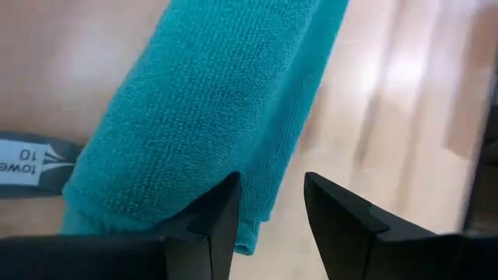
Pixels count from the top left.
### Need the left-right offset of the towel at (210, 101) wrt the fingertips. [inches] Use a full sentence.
The TCP must translate sideways to align with the towel at (210, 101), by 1.0 in to the left.

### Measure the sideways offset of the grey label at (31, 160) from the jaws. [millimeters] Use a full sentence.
The lateral offset of the grey label at (31, 160) from the gripper fingertips is 88 mm to the left.

